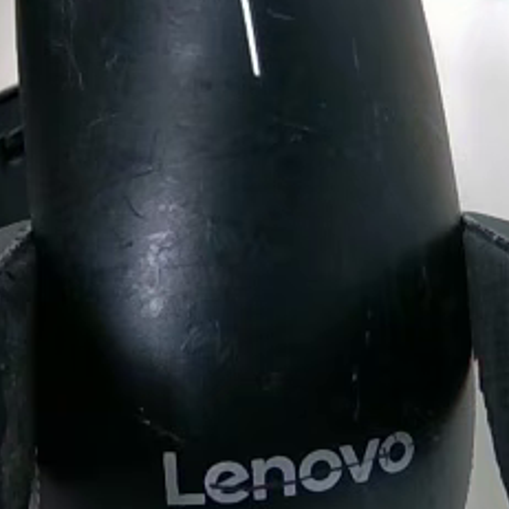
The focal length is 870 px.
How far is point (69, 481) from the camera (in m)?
0.089
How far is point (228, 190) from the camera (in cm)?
8.9
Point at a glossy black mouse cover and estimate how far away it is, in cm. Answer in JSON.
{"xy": [252, 338], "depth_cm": 8.5}
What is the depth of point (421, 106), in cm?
10.3
